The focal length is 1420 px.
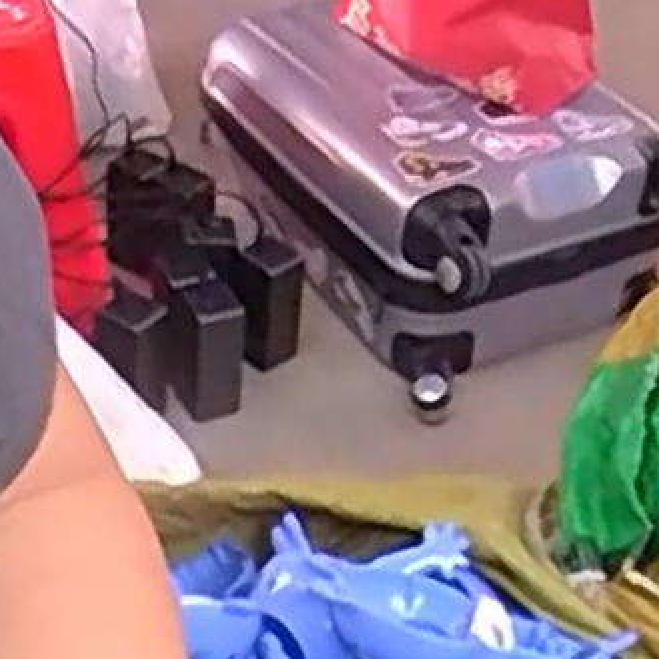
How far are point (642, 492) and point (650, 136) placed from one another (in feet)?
3.289

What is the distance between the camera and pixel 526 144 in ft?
4.753

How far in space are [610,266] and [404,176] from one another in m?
0.273

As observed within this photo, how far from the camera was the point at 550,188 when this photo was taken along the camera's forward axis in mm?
1383

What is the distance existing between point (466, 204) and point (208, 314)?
10.39 inches

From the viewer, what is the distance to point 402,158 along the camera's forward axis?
4.605ft

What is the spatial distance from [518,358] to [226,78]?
458mm

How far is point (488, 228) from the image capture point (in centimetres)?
133.9

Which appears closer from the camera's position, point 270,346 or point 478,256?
point 478,256

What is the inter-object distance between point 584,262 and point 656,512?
1.003 metres

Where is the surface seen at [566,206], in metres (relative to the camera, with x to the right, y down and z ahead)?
(0.230, -0.119, 1.375)

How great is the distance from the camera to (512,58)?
1445 mm

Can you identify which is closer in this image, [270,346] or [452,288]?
[452,288]

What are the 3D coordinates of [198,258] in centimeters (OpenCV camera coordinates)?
(-12.5, -6.8, 135.7)

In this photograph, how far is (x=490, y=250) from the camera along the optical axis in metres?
1.344

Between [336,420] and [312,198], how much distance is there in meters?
0.231

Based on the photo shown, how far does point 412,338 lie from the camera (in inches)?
56.17

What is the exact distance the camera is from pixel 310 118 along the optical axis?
148.0cm

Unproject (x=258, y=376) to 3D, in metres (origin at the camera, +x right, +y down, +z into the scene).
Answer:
(-0.075, 0.050, 1.513)

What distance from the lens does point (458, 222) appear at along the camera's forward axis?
4.378 feet
